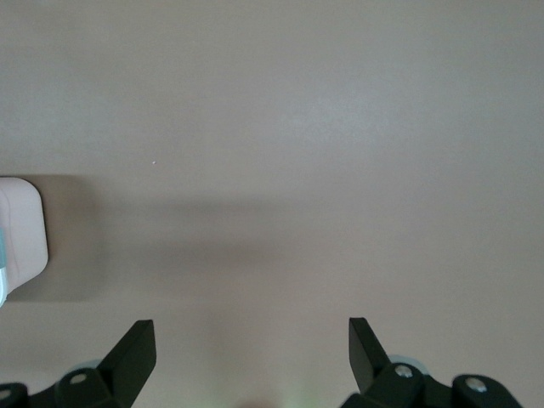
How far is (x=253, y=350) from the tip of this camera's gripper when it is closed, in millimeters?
557

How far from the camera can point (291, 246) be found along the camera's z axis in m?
0.627

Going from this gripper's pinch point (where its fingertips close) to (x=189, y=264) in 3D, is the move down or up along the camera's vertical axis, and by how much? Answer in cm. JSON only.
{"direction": "down", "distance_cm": 5.6}

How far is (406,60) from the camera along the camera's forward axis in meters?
0.563

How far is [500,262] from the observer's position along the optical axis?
24.19 inches

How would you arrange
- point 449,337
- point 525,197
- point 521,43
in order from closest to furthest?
point 521,43 → point 525,197 → point 449,337

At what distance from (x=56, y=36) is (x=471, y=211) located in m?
0.815

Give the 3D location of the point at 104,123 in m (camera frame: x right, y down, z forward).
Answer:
(-0.312, -0.151, 0.604)

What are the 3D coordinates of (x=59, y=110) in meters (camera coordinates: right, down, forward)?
(-0.398, -0.177, 0.604)

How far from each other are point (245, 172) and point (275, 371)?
1.355ft

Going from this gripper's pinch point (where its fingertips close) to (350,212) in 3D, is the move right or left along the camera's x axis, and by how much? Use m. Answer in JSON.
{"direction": "right", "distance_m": 0.153}

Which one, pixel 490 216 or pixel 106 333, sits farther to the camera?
pixel 106 333

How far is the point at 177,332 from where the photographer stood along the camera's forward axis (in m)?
0.668

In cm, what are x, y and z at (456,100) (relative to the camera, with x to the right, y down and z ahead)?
(32.0, -18.3, 57.0)

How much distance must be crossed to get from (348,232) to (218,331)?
32.7 cm

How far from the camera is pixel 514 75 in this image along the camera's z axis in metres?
0.559

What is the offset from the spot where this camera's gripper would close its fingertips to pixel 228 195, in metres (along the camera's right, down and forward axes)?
(-0.075, -0.079, 0.453)

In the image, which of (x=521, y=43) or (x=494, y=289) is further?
(x=494, y=289)

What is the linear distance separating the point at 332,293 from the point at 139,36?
1.935 ft

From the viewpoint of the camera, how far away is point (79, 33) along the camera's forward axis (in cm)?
58.0

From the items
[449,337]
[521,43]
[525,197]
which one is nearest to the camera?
[521,43]

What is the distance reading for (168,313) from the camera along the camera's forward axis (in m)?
0.662

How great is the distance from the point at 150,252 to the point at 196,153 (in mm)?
214

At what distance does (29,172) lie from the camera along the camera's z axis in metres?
0.626

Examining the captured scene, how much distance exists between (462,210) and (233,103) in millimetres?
462

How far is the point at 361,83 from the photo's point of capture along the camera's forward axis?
1.879 feet
